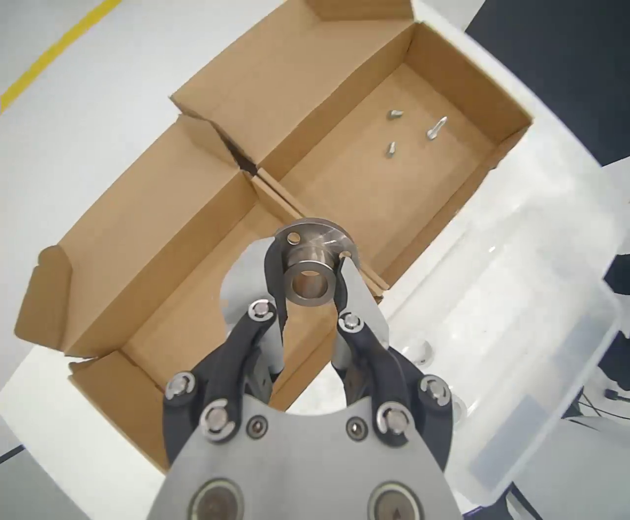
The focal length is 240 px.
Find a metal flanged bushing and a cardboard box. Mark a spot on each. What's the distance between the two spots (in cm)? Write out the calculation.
Metal flanged bushing: pixel (313, 246), depth ≈ 12.2 cm
Cardboard box: pixel (302, 92), depth ≈ 30.6 cm
Gap in the image plane ≈ 21.8 cm
Depth gap = 30.6 - 12.2 = 18.4 cm
Total distance = sqrt(gap in the image plane^2 + depth gap^2) = sqrt(21.8^2 + 18.4^2) = 28.5 cm
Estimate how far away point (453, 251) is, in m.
0.34
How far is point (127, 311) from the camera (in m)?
0.29
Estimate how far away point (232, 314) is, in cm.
9.4
